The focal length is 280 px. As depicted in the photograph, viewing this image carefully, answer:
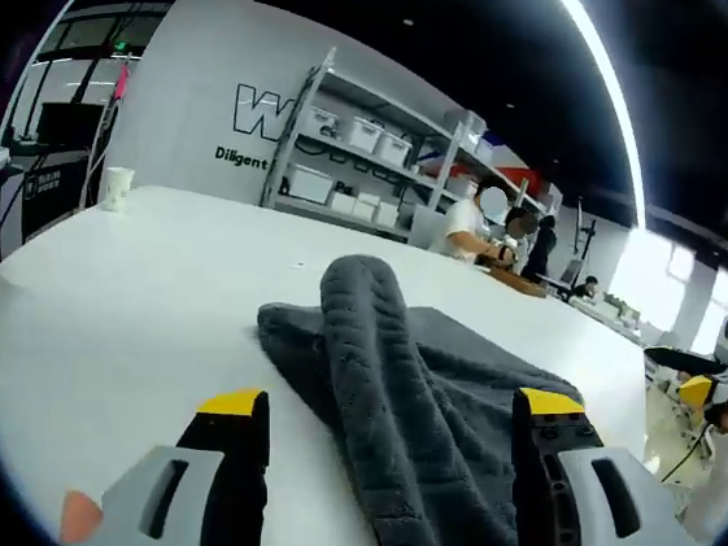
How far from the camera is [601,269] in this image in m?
4.499

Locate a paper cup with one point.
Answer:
[117, 188]

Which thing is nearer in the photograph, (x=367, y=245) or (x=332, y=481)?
(x=332, y=481)

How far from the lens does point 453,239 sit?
5.400 ft

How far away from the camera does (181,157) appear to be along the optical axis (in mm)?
1939

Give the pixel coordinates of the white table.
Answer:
[123,288]

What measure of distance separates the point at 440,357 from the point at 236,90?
2.746 metres

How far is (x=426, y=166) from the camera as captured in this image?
3203mm

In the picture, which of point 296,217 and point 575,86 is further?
point 575,86

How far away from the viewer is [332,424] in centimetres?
17.2

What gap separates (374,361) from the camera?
179 millimetres

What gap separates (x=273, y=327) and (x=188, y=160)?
257.3cm

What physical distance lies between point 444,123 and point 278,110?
1.898m

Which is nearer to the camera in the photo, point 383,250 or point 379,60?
point 383,250

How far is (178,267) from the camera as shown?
0.304 meters

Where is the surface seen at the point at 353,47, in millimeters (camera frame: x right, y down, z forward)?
(-172, -2419, 2214)

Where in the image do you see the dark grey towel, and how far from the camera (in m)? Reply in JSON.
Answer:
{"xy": [408, 389], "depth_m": 0.171}

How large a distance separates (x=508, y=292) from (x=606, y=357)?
51.8 centimetres

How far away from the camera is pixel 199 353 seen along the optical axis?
0.187 metres

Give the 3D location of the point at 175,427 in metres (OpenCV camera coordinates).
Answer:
(-0.116, 0.091, 0.116)
